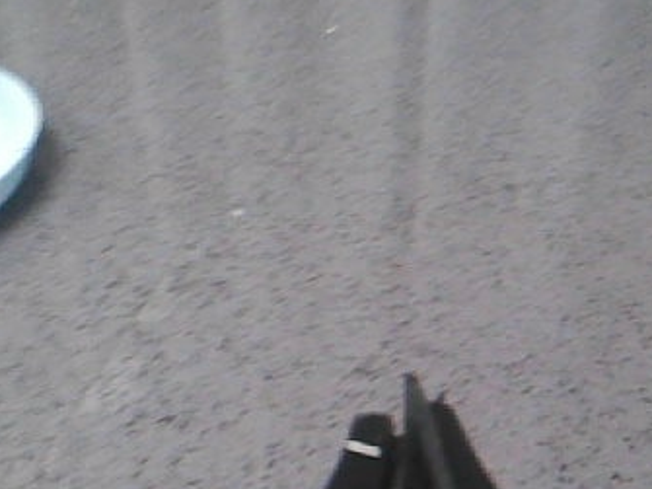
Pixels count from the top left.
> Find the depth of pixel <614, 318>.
roughly 33.7 cm
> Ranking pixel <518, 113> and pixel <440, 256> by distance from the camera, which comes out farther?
pixel <518, 113>
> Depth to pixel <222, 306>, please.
roughly 34.6 cm
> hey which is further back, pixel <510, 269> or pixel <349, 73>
pixel <349, 73>
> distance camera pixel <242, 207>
roughly 40.2 cm
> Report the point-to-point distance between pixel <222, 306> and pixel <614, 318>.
roughly 14.0 cm
